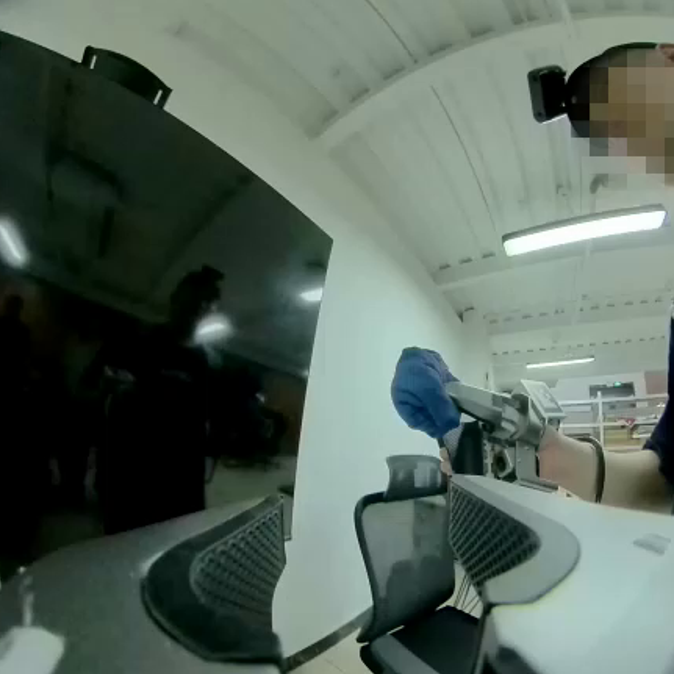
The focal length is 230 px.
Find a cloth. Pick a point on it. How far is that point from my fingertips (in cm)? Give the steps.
Where the fingertips would meet: pixel (384, 478), depth ≈ 11.0 cm
Cloth: pixel (423, 390), depth ≈ 26.6 cm
Forward = object depth − fingertip depth = 26.6 − 11.0 = 15.6 cm
Right of the fingertips ≈ 5.5 cm
Down from the fingertips ≈ -3.0 cm
Total distance = √(forward² + right² + down²) = √(15.6² + 5.5² + (-3.0)²) = 16.8 cm
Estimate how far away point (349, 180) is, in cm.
130.4
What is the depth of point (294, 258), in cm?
46.6
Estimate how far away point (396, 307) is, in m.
1.626
